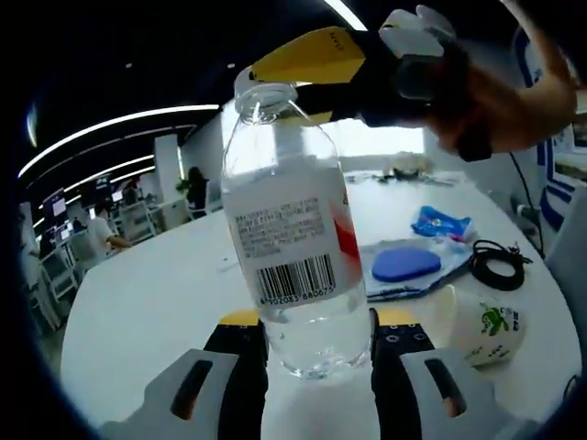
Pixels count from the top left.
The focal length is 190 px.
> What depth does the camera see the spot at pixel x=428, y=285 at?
About 0.206 m from the camera.
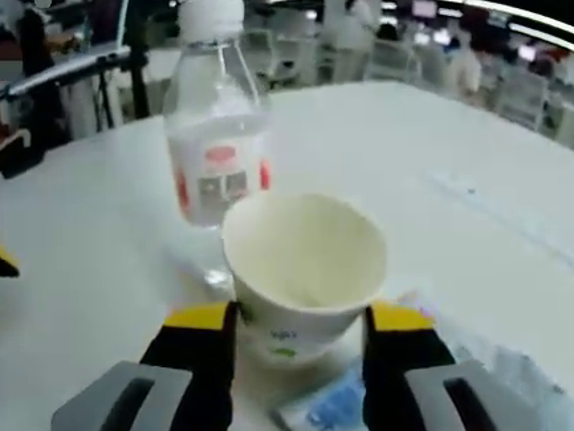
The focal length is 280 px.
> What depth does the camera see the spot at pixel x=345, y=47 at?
About 2.582 m from the camera.
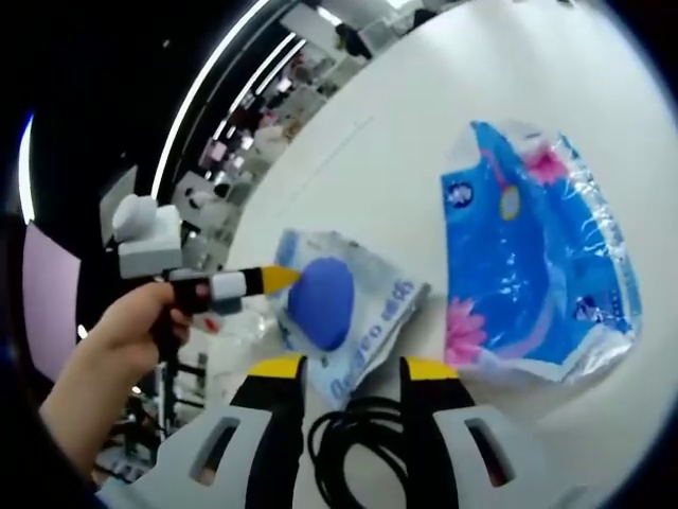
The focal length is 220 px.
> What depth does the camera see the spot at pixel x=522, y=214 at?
About 0.081 m from the camera.
